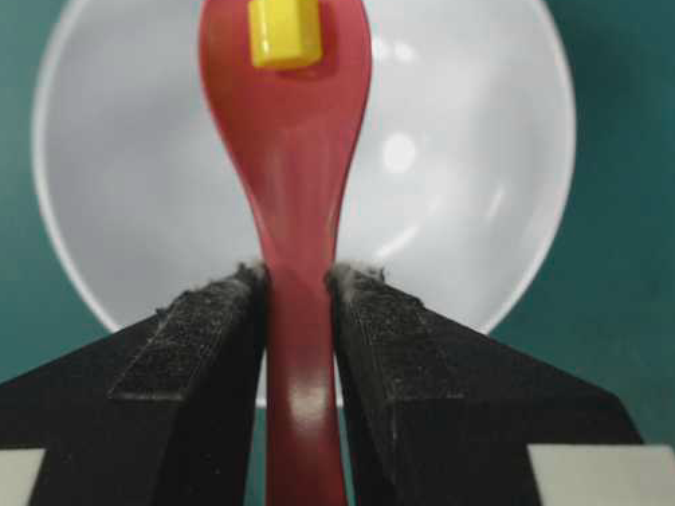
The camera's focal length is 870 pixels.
The bowl at column 479, row 117 and the spoon at column 287, row 117: distance? They're about 12.9 cm apart.
What depth does the camera see the spoon at column 287, row 117 at? Maybe 15.8 cm.
45 cm: is the bowl at column 479, row 117 farther than that from the camera? no
